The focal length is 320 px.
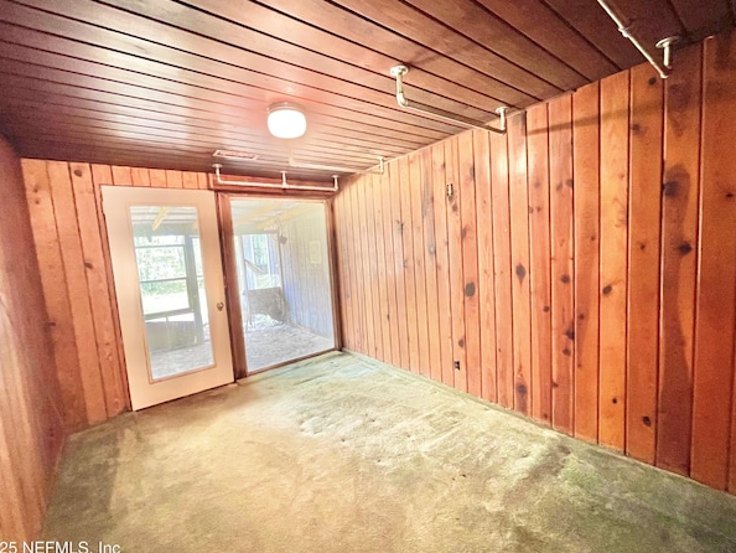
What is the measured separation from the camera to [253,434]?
2356 millimetres

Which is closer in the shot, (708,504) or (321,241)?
(708,504)

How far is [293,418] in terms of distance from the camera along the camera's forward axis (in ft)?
8.39

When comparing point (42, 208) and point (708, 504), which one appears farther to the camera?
point (42, 208)

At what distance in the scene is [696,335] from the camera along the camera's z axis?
1594mm

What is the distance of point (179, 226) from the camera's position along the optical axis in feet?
10.6

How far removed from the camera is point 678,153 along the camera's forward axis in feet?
5.20

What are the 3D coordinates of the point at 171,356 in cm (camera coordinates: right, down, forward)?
(-213, 87, 342)

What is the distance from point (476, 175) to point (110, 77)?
2.24 metres

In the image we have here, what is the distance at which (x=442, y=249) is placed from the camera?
2780 millimetres

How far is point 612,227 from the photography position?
1.83m

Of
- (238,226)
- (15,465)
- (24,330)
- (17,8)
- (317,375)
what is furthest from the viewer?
(238,226)

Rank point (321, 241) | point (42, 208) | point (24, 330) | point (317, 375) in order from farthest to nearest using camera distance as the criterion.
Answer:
point (321, 241), point (317, 375), point (42, 208), point (24, 330)

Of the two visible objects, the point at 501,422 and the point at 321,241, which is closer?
the point at 501,422

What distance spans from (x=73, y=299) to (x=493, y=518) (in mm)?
3294

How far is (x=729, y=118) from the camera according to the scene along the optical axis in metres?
1.45

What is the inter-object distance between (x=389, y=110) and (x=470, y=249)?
1.21 meters

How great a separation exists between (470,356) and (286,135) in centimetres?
215

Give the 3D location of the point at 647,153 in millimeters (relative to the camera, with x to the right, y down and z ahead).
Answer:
(1442, -635, 1677)

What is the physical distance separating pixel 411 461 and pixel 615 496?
3.37 feet

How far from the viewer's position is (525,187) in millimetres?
2177

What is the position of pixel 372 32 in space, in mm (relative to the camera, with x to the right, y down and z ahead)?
(16, -946, 1248)

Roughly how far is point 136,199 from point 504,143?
3047 mm
